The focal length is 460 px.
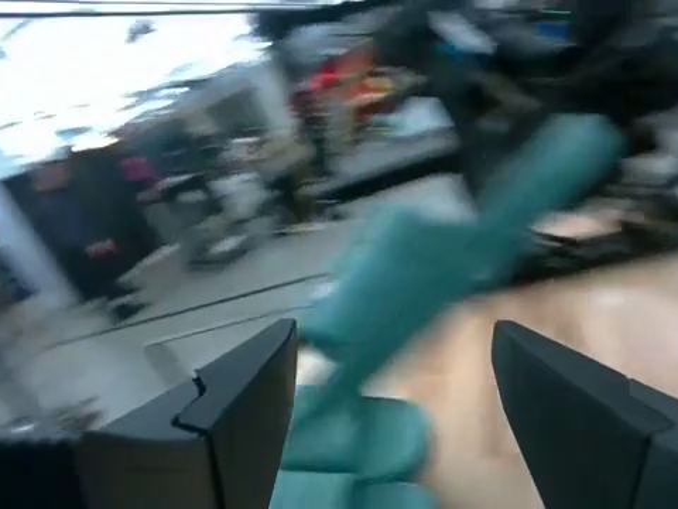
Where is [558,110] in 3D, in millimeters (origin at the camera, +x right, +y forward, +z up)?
(151, 308, 98)

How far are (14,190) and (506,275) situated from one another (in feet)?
14.568

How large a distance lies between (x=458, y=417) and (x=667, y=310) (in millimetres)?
248

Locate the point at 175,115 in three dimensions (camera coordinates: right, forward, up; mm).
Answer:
(-1419, 4044, 1214)

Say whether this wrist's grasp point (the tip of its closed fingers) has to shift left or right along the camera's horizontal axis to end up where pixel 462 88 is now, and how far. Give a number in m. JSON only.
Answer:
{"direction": "right", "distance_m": 0.084}

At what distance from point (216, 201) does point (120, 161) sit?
0.860m

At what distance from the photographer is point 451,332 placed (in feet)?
1.954

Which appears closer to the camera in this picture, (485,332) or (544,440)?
(544,440)

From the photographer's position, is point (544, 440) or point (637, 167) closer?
point (544, 440)

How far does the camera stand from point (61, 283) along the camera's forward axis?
4.111 meters

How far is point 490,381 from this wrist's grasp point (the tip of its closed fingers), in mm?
422

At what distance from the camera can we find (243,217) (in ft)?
14.291

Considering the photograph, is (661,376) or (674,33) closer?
(674,33)

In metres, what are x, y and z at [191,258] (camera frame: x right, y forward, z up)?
(-1.377, 4.334, -0.034)

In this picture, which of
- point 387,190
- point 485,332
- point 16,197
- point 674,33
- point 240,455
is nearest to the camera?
point 240,455

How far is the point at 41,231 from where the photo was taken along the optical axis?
4.001m

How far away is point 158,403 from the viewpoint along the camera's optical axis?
6.6 centimetres

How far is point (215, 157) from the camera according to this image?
4170mm

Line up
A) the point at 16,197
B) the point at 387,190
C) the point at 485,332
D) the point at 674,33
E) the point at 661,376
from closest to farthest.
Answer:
the point at 674,33, the point at 661,376, the point at 485,332, the point at 387,190, the point at 16,197

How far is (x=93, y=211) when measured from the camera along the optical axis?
403.9cm

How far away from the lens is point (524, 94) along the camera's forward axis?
0.320 metres

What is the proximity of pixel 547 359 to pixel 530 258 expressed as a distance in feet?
1.930

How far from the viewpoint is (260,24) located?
93.7cm

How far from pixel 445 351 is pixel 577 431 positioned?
51.4 cm

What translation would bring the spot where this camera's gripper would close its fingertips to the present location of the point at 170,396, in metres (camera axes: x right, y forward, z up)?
(-0.039, -0.040, -0.001)

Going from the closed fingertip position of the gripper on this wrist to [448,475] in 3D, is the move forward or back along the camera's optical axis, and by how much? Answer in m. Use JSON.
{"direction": "forward", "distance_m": 0.297}

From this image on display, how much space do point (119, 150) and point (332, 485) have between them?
13.936 ft
